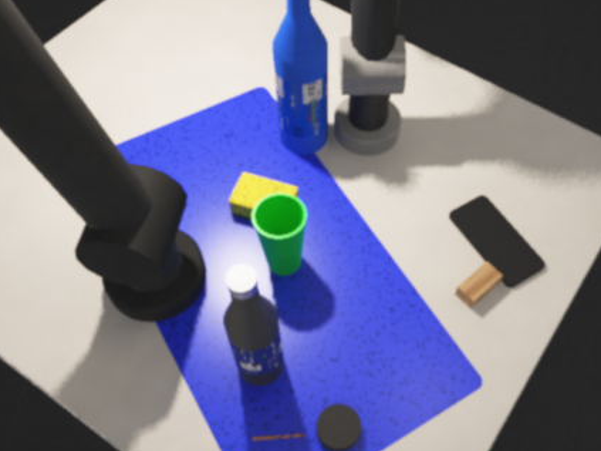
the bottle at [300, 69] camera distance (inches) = 34.7
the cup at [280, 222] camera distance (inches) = 35.3
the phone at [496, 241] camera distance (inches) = 36.5
